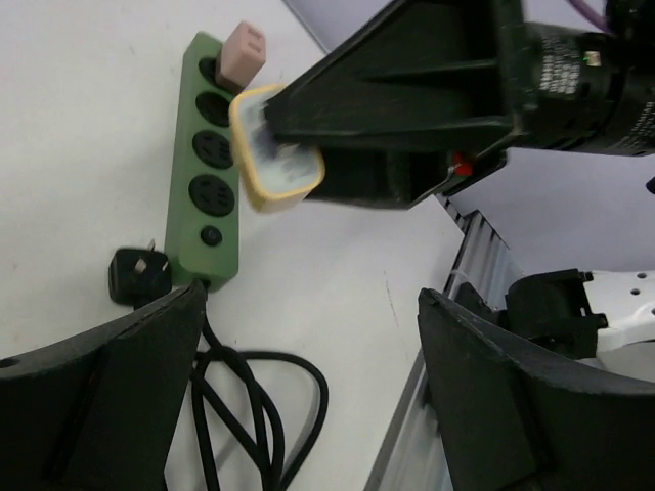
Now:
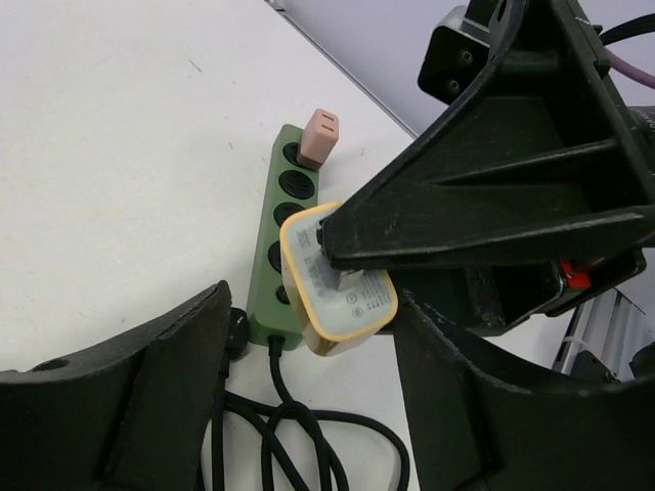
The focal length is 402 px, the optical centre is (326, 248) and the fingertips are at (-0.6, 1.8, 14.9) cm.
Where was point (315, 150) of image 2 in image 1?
[238, 72]
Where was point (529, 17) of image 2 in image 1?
out of view
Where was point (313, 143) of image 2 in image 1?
[236, 64]
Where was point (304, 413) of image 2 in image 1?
[235, 359]
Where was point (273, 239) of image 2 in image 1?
[194, 174]
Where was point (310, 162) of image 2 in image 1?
[231, 85]
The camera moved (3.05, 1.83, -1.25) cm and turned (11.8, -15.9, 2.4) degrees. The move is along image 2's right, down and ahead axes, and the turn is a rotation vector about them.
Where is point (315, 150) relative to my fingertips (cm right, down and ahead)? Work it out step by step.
In image 1: (238, 72)
Lens distortion: small
Corrected for the turn = (238, 72) rotated by (-11.8, 15.9, -2.4) degrees = (348, 168)
Parallax in x = 348 - 315 = 33 px
Pixels from centre = 348 - 326 = 22 px
Depth = (focal length * move right - pixels from centre * move ahead) / parallax = (402 * 3.05 - 22 * (-1.25)) / 33 = (1226.1 - (-27.5)) / 33 = 1253.6 / 33 = 38.0 cm
Right of the camera = (x - centre x) * depth / focal length = (315 - 326) * 38.0 / 402 = -1.0 cm
Down from the camera = (y - centre y) * depth / focal length = (150 - 248) * 38.0 / 402 = -9.3 cm
From the fingertips = (right, down, depth) - fingertips = (-1.0, -9.3, 38.0) - (-0.6, 1.8, 14.9) = (-0.4, -11.1, 23.1) cm
If I closed now, would that point be between the fingertips? no
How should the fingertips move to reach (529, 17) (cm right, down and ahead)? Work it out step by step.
In image 1: out of view, so can't triangulate
Depth ~ 13.3 cm
Right of the camera = (x - centre x) * depth / focal length = (529 - 326) * 13.3 / 402 = 6.7 cm
Down from the camera = (y - centre y) * depth / focal length = (17 - 248) * 13.3 / 402 = -7.6 cm
From the fingertips = (right, down, depth) - fingertips = (6.7, -7.6, 13.3) - (-0.6, 1.8, 14.9) = (7.3, -9.4, -1.6) cm
If I closed now, would that point be between the fingertips? no
